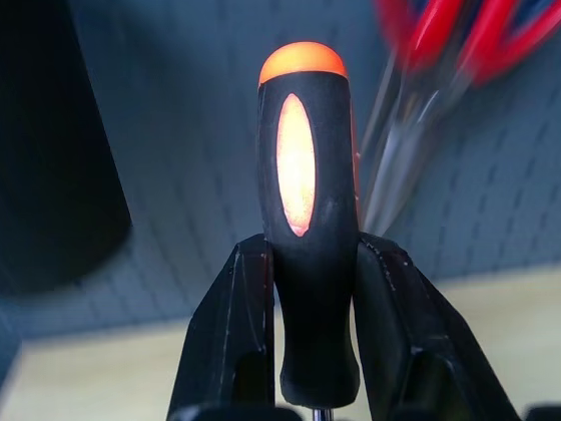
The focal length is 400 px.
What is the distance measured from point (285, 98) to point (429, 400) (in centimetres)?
6.8

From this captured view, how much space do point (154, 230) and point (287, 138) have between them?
8.12 inches

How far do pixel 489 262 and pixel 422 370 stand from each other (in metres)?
0.28

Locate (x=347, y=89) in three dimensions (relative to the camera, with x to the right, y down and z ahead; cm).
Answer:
(1.6, -3.0, 9.7)

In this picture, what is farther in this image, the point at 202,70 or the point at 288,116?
the point at 202,70

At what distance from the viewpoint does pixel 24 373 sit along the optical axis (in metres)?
0.35

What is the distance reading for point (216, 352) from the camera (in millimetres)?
63

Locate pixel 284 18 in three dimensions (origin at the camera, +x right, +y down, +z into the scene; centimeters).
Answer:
(0.2, -9.3, 19.2)

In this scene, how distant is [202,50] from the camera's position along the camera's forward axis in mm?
198

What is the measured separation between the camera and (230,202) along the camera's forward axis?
26.2 centimetres

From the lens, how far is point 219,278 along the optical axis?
0.08m

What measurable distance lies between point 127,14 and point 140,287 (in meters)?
0.21

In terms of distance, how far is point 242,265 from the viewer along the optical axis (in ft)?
0.27

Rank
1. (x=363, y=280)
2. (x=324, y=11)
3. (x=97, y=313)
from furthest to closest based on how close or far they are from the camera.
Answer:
(x=97, y=313) → (x=324, y=11) → (x=363, y=280)

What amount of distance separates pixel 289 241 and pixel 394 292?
0.03 metres

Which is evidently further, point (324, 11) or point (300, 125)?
point (324, 11)

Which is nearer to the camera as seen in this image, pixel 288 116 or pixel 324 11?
pixel 288 116

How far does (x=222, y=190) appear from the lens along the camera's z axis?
255mm

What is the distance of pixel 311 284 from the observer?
90 mm

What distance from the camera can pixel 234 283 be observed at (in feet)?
0.25

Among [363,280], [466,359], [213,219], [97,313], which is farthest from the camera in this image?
[97,313]

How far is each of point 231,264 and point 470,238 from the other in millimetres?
254

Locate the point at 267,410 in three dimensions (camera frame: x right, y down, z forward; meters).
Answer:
(-0.002, 0.027, 0.053)
